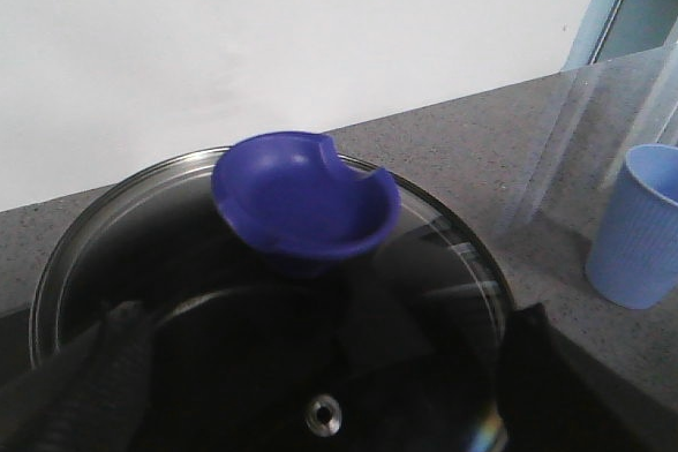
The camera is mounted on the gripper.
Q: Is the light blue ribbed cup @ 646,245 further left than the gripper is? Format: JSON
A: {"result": false}
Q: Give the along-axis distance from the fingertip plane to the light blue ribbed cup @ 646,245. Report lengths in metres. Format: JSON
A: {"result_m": 0.237}
